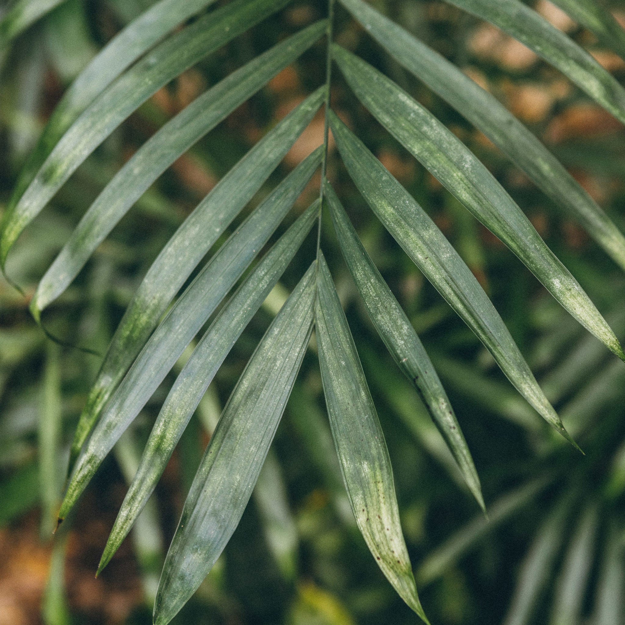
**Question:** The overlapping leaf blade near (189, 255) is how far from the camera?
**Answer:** It's 0.296 m away.

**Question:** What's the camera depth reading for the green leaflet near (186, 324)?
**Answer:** 0.285 m from the camera.

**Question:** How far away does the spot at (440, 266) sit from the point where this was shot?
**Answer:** Close to 0.279 m.

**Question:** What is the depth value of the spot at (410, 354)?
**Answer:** Approximately 0.278 m.

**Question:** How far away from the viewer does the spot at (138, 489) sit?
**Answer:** I'd estimate 0.273 m.

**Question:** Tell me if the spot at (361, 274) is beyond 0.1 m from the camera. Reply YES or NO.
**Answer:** YES

